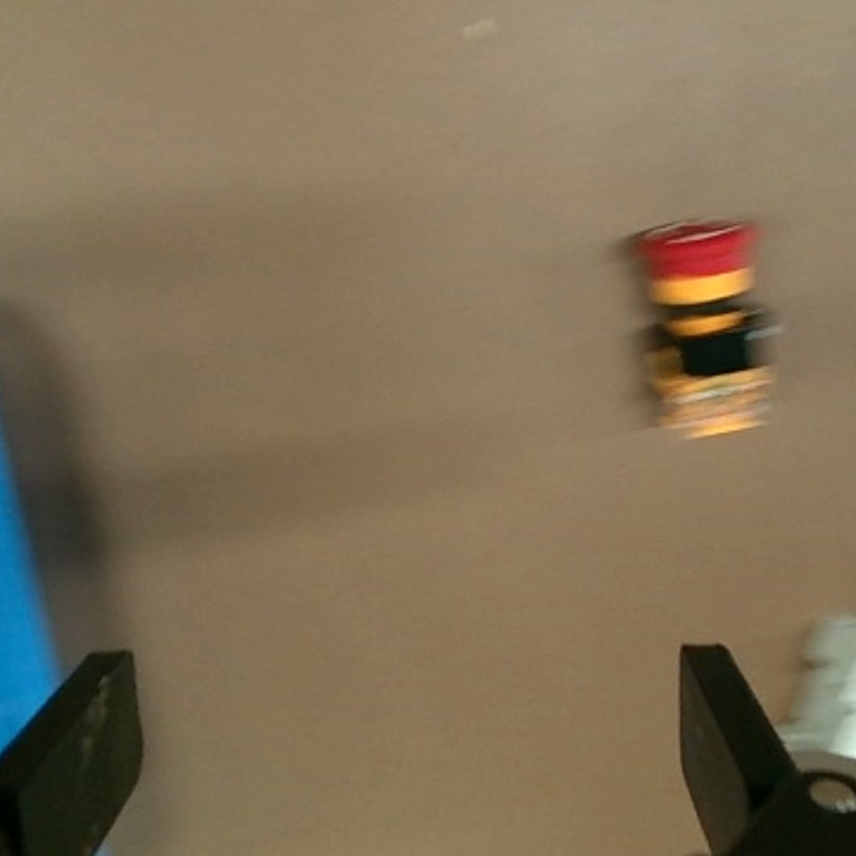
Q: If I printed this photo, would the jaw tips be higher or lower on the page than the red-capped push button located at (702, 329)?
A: Lower.
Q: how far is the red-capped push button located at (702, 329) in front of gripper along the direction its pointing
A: About 179 millimetres.
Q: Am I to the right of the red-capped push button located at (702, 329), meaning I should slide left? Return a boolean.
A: False
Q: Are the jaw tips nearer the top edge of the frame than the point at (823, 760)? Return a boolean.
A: True.
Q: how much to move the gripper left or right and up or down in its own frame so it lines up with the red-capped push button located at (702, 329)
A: Right: 98 millimetres; up: 39 millimetres.
